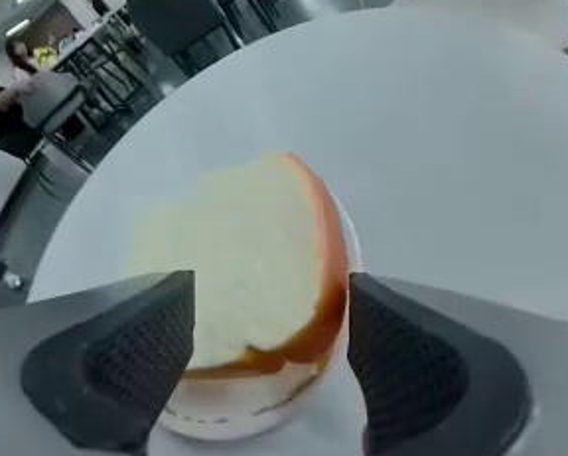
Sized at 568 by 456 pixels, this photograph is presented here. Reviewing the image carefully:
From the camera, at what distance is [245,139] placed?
24.9 centimetres

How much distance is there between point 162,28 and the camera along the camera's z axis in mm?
1119

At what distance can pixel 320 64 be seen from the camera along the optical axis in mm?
238

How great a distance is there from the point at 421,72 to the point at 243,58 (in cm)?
21.0

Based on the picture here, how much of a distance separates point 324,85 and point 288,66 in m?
0.058

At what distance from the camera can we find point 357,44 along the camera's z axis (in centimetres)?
22.6

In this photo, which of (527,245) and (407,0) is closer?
(527,245)

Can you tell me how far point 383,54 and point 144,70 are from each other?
3.431 metres

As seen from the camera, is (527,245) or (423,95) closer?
(527,245)

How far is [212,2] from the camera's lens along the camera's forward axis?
108.0cm

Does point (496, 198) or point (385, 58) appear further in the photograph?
point (385, 58)

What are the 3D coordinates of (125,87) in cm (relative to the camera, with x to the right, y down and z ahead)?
(-160.4, -131.5, 247.7)

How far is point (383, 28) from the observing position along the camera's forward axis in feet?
0.715

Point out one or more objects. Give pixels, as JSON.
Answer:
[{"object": "plate", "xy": [221, 423]}, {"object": "bread", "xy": [243, 267]}]

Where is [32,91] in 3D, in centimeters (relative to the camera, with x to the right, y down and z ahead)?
(-164.2, -76.0, 139.9)

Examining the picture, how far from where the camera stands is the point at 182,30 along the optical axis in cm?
116.2

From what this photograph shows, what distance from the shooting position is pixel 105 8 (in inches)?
118.88

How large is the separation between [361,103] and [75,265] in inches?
11.79
